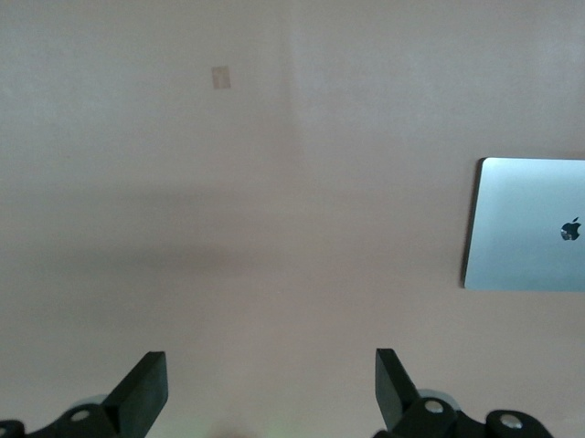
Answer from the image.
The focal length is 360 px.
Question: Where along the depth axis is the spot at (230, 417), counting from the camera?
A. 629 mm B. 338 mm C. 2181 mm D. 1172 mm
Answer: A

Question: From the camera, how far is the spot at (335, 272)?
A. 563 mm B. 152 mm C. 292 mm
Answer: A

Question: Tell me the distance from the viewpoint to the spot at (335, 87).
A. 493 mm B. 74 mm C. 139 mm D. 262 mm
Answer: A

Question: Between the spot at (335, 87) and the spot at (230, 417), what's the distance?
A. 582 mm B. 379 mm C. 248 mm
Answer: A

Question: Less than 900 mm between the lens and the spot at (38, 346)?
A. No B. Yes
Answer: B

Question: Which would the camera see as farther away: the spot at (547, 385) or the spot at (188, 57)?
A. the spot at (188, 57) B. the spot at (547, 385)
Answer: B

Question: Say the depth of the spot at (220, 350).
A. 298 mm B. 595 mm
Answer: B

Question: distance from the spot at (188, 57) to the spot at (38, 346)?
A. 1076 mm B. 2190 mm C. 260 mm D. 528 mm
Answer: D

